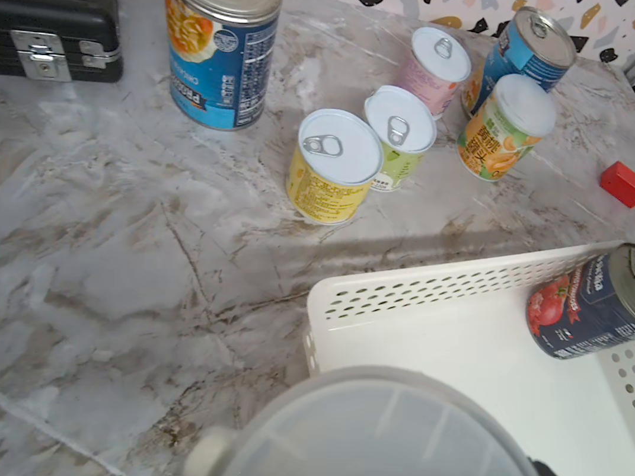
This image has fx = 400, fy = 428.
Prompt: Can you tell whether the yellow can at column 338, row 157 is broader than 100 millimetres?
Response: No

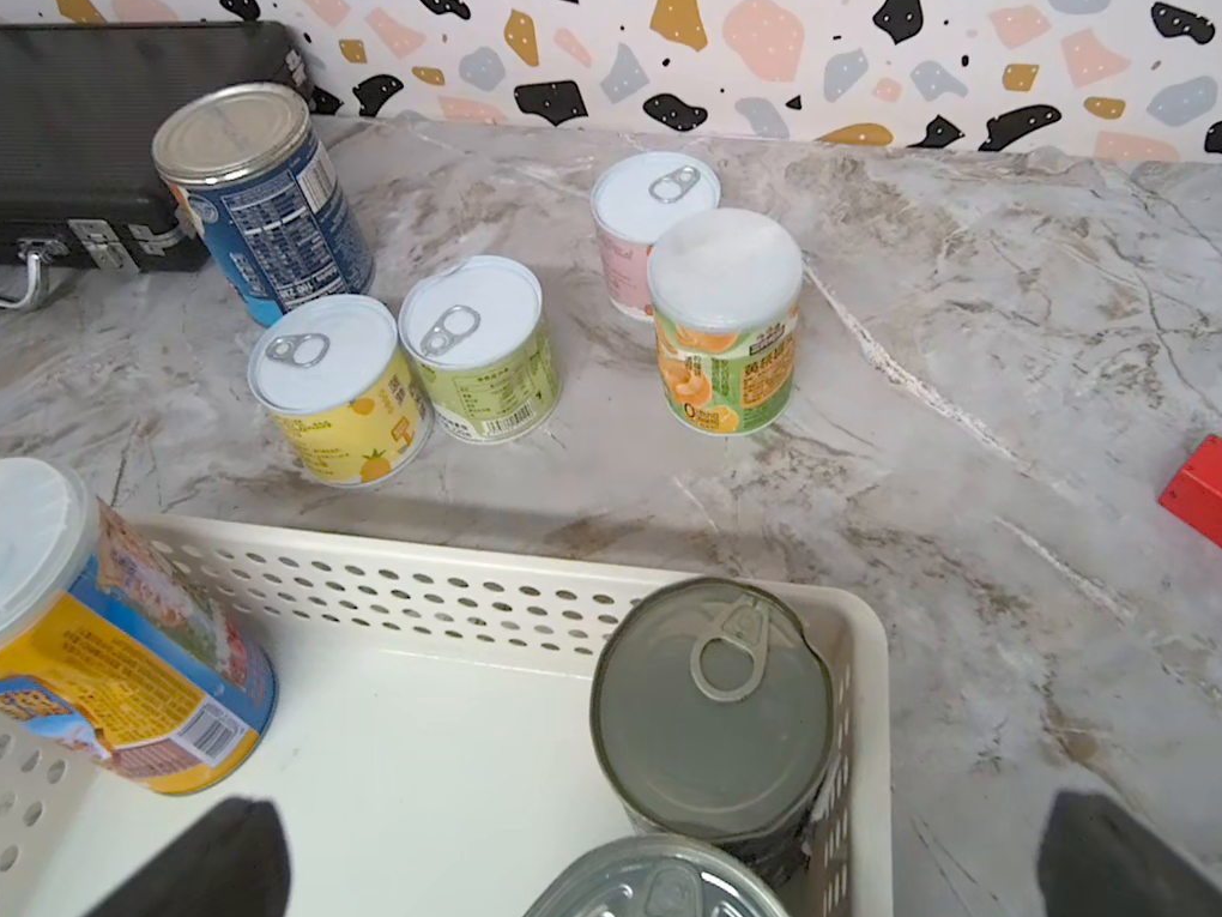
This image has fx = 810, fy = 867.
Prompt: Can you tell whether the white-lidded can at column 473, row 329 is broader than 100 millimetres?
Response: No

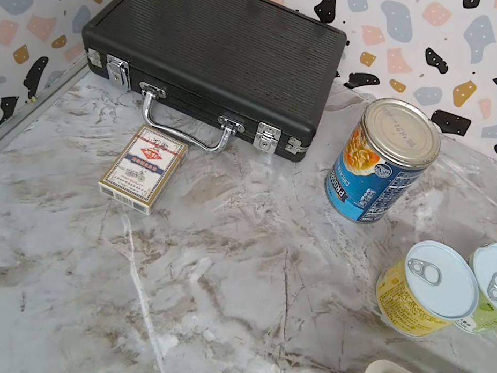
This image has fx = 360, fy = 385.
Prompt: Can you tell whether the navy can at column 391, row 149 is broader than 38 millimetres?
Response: Yes

